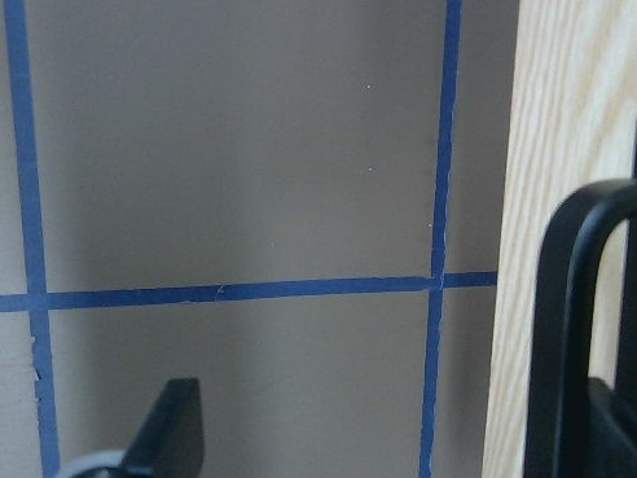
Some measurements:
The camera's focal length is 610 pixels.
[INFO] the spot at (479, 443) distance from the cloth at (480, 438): cloth not found
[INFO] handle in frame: yes
